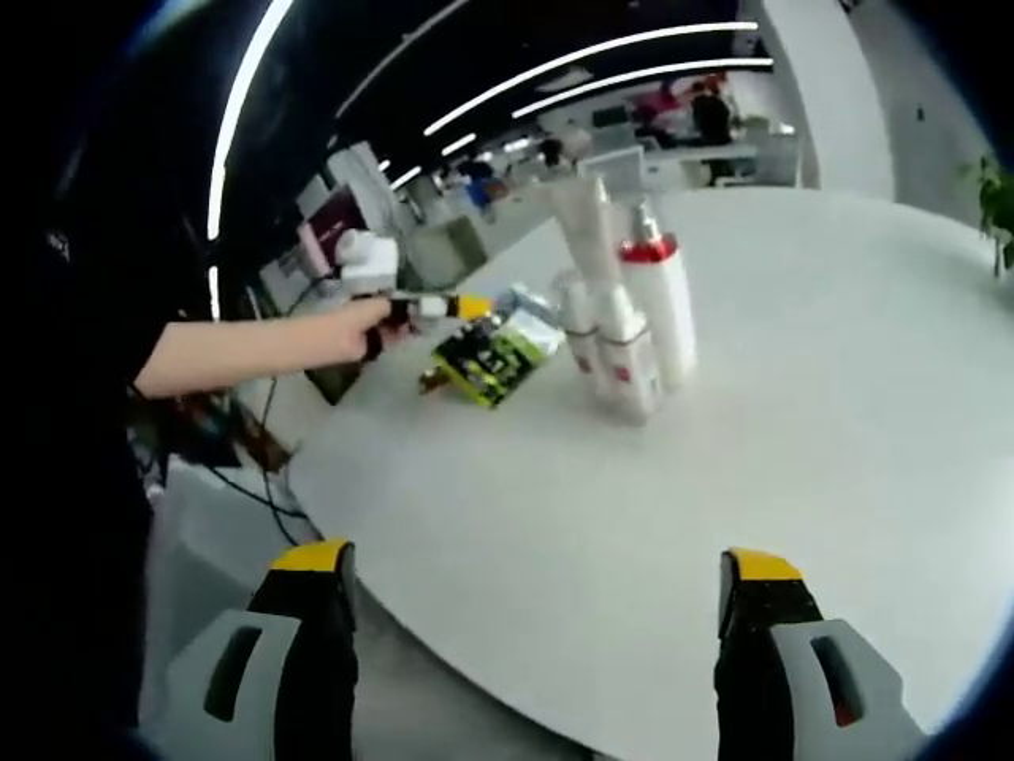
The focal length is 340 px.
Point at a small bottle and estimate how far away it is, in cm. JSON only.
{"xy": [625, 336], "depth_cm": 21.0}
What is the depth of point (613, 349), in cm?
22.4
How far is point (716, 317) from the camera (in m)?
0.319
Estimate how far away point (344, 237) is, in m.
0.301
